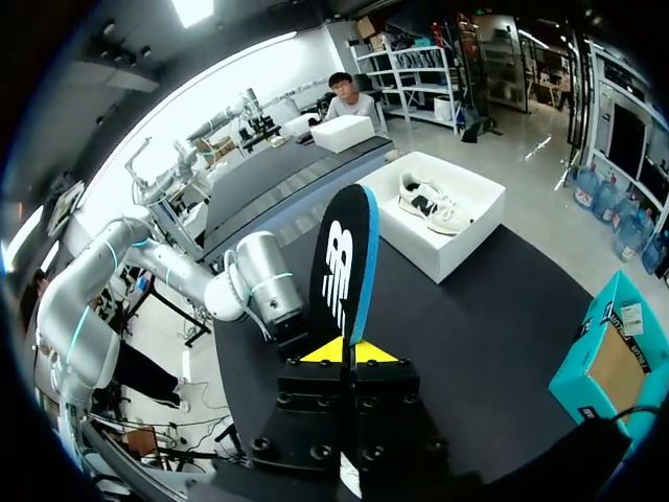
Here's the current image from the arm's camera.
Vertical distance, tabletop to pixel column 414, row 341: 0.0 centimetres
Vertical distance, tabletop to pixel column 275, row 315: 17.2 centimetres
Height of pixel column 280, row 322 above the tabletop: 15.1 centimetres
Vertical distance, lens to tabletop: 49.1 centimetres
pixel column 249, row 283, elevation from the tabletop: 21.6 centimetres
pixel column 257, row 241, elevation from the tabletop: 25.7 centimetres
